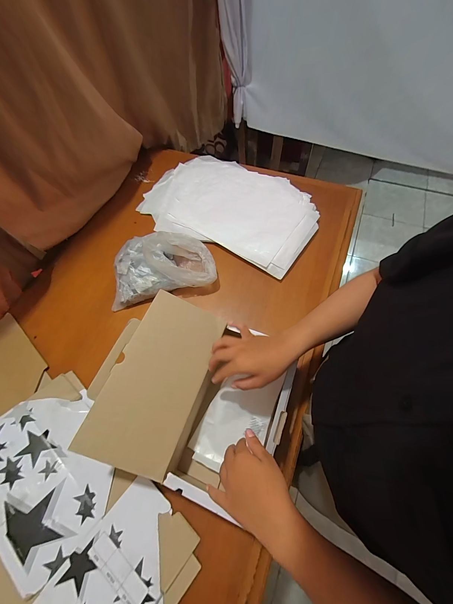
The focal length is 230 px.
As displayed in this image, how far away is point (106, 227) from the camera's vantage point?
2.408ft

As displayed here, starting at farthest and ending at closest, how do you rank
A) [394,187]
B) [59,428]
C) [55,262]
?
[394,187], [55,262], [59,428]

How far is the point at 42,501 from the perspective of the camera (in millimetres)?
401

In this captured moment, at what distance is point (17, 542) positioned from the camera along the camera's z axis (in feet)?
1.216

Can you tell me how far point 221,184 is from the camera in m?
0.736

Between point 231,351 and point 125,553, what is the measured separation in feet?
1.229

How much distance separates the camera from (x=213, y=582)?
37.6cm

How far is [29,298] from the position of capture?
0.635 meters

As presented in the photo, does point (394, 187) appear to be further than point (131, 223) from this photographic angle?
Yes

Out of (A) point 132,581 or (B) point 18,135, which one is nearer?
(A) point 132,581

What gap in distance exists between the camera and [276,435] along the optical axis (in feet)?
1.230

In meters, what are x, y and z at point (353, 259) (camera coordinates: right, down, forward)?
(0.858, -0.284, 1.577)

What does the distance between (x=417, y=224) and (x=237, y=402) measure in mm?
1958

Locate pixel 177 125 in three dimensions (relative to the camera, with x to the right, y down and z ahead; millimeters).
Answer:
(-194, -702, 933)

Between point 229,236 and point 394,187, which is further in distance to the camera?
point 394,187

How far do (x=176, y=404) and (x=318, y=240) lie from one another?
0.557 metres

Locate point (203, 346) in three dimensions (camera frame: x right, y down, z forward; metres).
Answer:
(-0.045, 0.089, 0.465)

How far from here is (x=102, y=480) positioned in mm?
432

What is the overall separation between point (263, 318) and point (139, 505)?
1.456 feet

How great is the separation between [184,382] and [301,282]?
380 mm

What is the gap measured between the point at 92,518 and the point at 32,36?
856 millimetres

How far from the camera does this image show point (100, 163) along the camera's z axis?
0.689 m

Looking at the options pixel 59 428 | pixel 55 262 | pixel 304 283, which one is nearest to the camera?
pixel 59 428
